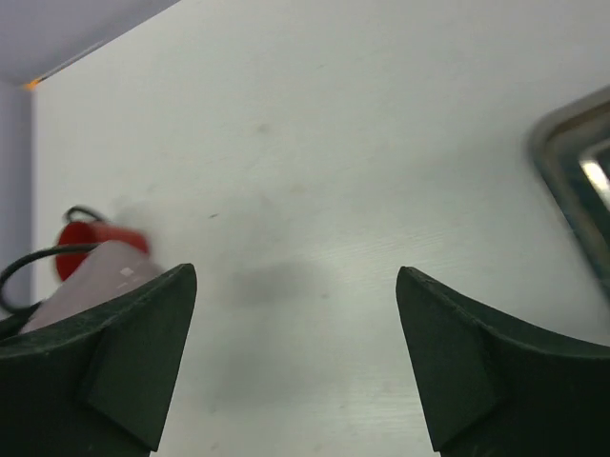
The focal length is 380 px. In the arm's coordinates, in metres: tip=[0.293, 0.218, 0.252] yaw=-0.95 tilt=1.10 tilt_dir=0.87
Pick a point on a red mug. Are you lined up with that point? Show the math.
Red mug: pixel (96, 230)
Going straight down, the gripper lands at: (407, 286)
Error right in the image ≈ -0.358 m
Error up in the image ≈ 0.067 m
Image right, in the arm's axes = (cos(yaw), sin(yaw)) = (cos(-0.95), sin(-0.95)) = (0.582, -0.813)
Image up, in the arm's axes = (-sin(yaw), cos(yaw)) = (0.813, 0.582)
Move = error right × image right + error up × image up = -0.358 × (0.582, -0.813) + 0.067 × (0.813, 0.582) = (-0.154, 0.330) m
Goal = tip + move = (0.293, 0.218) + (-0.154, 0.330) = (0.139, 0.548) m
Distance to move = √((-0.154)² + 0.330²) = 0.364 m
Lined up (within 0.02 m)? 0.364 ≥ 0.02, so no
